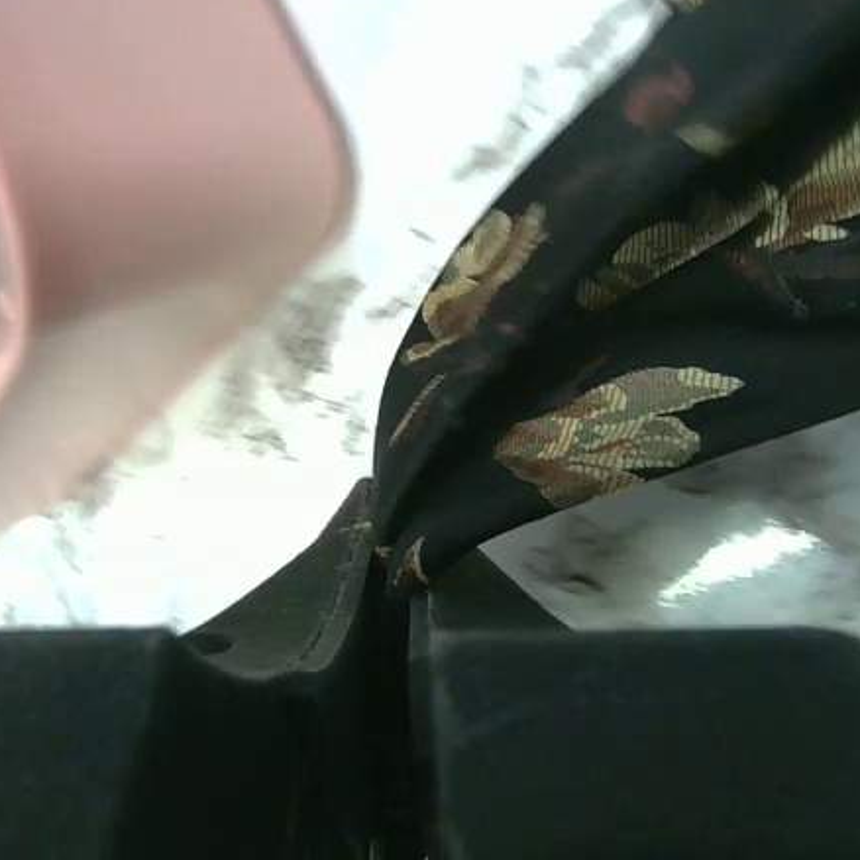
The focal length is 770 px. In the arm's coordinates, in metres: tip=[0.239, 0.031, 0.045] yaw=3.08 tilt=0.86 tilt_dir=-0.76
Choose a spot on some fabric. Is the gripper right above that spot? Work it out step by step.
Fabric: pixel (792, 222)
Spot straight below the gripper: (507, 439)
Offset right in the image ≈ 0.056 m
Offset up in the image ≈ 0.053 m
Image right, in the arm's axes = (cos(yaw), sin(yaw)) = (cos(3.08), sin(3.08)) = (-0.998, 0.062)
Image up, in the arm's axes = (-sin(yaw), cos(yaw)) = (-0.062, -0.998)
Move = offset right × image right + offset up × image up = 0.056 × (-0.998, 0.062) + 0.053 × (-0.062, -0.998) = (-0.059, -0.049) m
Target = tip + move = (0.239, 0.031) + (-0.059, -0.049) = (0.180, -0.018) m
Length of the move = √((-0.059)² + (-0.049)²) = 0.077 m
Lined up (within 0.02 m)? 0.077 ≥ 0.02, so no
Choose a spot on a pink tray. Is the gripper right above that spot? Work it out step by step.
Pink tray: pixel (134, 108)
Spot straight below the gripper: (507, 439)
Offset right in the image ≈ -0.041 m
Offset up in the image ≈ 0.071 m
Image right, in the arm's axes = (cos(yaw), sin(yaw)) = (cos(3.08), sin(3.08)) = (-0.998, 0.062)
Image up, in the arm's axes = (-sin(yaw), cos(yaw)) = (-0.062, -0.998)
Move = offset right × image right + offset up × image up = -0.041 × (-0.998, 0.062) + 0.071 × (-0.062, -0.998) = (0.037, -0.073) m
Target = tip + move = (0.239, 0.031) + (0.037, -0.073) = (0.276, -0.042) m
Length of the move = √(0.037² + (-0.073)²) = 0.082 m
Lined up (within 0.02 m)? 0.082 ≥ 0.02, so no
